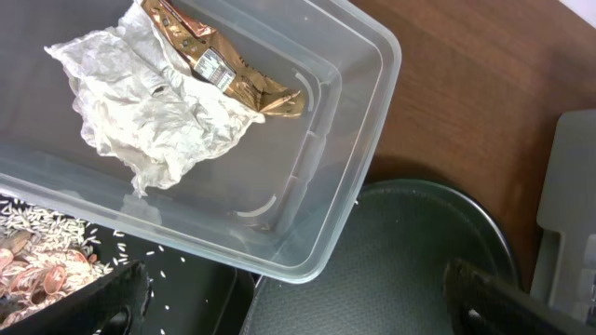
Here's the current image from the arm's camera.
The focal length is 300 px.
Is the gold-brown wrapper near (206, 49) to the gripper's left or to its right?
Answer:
left
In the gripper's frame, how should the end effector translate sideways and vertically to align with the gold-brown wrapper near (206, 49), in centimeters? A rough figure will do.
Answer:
left by 7 / up by 5
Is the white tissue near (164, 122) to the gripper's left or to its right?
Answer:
left
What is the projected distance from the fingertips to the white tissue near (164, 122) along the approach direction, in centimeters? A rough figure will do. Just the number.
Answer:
15
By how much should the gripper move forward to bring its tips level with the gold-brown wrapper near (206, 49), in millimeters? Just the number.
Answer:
189
